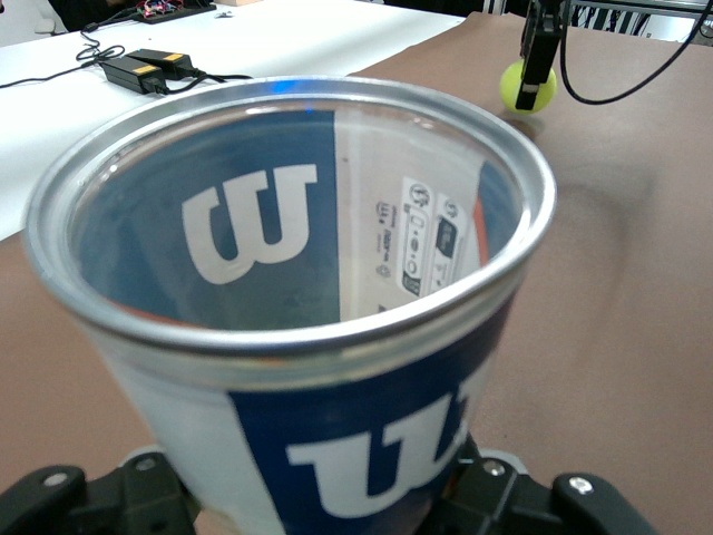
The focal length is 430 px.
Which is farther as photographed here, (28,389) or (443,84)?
(443,84)

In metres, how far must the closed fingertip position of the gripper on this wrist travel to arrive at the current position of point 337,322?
0.04

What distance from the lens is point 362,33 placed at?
90.2cm

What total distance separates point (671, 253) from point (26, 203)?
612 mm

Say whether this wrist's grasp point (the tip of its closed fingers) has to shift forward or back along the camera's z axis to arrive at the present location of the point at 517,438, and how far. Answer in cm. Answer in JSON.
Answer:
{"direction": "forward", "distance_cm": 8.5}

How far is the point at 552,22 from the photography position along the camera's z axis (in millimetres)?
470

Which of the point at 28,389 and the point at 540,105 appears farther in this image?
the point at 540,105

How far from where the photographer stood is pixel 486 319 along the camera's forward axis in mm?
70

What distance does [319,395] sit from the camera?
0.207ft

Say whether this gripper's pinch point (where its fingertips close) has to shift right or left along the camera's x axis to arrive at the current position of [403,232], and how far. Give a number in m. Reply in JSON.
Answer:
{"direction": "right", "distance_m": 0.024}

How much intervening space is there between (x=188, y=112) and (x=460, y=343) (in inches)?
3.84

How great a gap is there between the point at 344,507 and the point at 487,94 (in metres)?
0.67

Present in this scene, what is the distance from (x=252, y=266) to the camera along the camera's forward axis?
0.15 meters

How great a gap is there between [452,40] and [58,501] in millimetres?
946

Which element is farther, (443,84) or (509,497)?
(443,84)

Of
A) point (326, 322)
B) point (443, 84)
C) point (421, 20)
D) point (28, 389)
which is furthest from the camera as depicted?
point (421, 20)

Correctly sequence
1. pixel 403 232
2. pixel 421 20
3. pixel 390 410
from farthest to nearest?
pixel 421 20 > pixel 403 232 > pixel 390 410

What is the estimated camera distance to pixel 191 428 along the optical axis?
0.07 m

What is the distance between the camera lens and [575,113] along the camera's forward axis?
0.59 metres

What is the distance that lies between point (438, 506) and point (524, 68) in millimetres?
535

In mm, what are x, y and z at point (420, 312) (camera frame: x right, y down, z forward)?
(9, 6, 61)

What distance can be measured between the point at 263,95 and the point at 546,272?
0.29 meters

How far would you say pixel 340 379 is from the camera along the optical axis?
0.06 metres

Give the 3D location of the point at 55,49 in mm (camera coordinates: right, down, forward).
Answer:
(-587, -429, 825)

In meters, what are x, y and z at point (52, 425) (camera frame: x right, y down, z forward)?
(-0.182, 0.091, 0.254)

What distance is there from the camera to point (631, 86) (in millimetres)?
665

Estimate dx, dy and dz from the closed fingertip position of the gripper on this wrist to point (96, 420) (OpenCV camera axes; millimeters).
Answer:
(-148, 27, 92)
